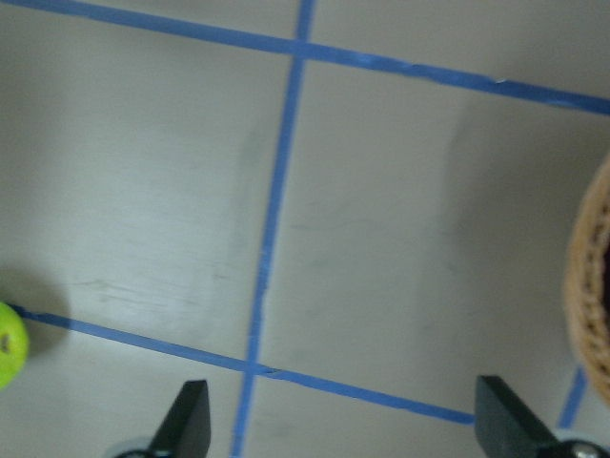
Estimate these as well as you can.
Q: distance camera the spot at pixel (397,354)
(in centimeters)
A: 33.0 cm
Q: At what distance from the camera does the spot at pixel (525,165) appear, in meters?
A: 0.290 m
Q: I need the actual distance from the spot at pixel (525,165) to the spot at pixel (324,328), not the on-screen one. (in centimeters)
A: 18.0 cm
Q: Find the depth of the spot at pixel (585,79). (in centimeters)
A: 27.4 cm
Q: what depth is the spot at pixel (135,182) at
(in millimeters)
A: 325 mm
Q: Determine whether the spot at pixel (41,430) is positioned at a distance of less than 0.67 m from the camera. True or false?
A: true
